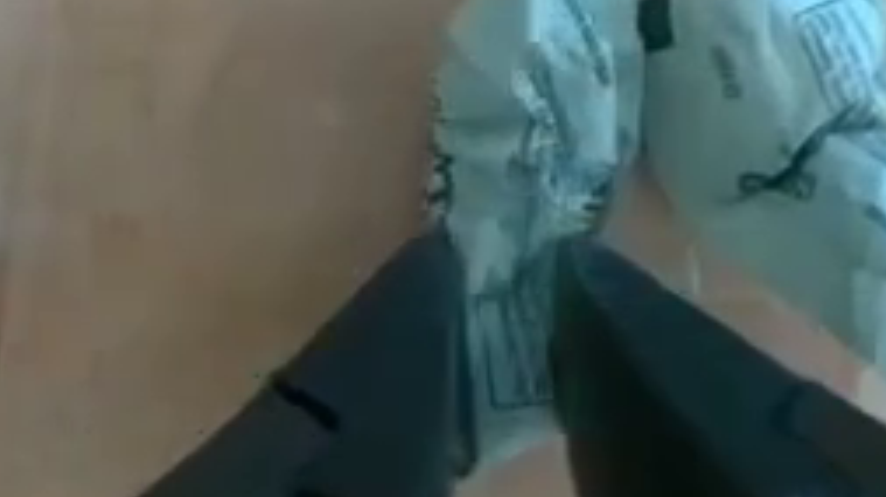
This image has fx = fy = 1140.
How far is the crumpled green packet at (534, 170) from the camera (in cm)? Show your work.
Actual span: about 1.7 cm
Endpoints: (434, 164), (619, 176)
Span in pixels = sqrt((619 - 434)^2 + (176 - 164)^2) = 185 px
Depth = focal length * actual span / span in pixels = 1140 * 1.7 / 185 = 10.5 cm
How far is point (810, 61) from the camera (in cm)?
10.5
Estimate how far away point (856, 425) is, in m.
0.068
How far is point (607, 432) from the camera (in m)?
0.084
